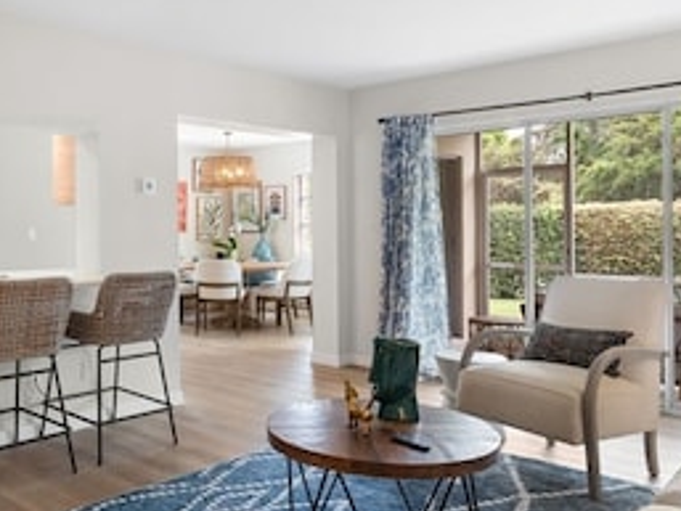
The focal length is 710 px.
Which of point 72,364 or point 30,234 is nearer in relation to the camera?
point 72,364

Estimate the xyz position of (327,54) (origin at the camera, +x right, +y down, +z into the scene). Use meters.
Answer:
(-0.13, -1.42, 5.01)

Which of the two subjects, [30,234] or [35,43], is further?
[30,234]

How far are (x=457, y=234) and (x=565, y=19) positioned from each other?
92.5 inches

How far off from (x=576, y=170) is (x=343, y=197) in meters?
1.85

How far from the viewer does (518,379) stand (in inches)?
142

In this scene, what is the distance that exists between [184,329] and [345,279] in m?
2.87

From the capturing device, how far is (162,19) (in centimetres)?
393

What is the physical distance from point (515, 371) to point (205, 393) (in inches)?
91.7

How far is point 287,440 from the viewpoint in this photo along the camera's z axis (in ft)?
7.91

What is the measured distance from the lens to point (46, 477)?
3.22 metres

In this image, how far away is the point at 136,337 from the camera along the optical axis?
3730 mm

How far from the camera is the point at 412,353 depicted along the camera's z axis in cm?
273

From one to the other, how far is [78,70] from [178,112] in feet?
2.87

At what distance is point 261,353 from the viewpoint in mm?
6919

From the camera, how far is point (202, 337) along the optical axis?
785 centimetres

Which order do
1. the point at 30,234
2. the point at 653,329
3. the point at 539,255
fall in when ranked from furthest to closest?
1. the point at 539,255
2. the point at 30,234
3. the point at 653,329

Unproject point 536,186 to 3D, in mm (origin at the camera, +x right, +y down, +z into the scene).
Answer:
(1391, -532, 5777)

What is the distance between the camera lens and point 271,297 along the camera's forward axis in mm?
8545

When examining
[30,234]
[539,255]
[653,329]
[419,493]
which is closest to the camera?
[419,493]

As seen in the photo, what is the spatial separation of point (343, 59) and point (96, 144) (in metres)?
1.95

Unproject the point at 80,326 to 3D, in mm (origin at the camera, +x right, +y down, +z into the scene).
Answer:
(-1411, 387, 3631)
